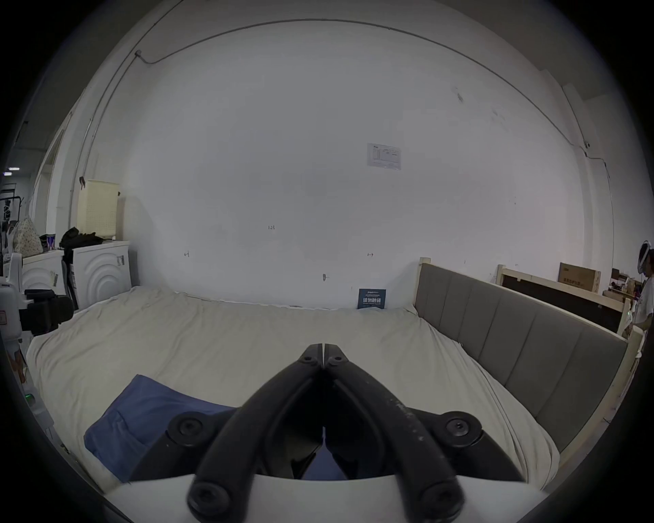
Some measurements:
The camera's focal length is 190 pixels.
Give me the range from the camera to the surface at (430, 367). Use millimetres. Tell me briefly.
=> The surface at (430, 367) has a depth from the camera of 536 mm.
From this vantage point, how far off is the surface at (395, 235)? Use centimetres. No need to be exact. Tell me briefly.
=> The range from the camera to the surface at (395, 235) is 115 cm.
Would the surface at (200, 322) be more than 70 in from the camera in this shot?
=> no
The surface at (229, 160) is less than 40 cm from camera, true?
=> no
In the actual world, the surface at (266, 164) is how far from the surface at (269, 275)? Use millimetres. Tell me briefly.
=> Measured point to point, the surface at (266, 164) and the surface at (269, 275) are 695 mm apart.
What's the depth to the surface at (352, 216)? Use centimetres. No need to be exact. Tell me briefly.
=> The z-distance from the camera to the surface at (352, 216) is 113 cm.
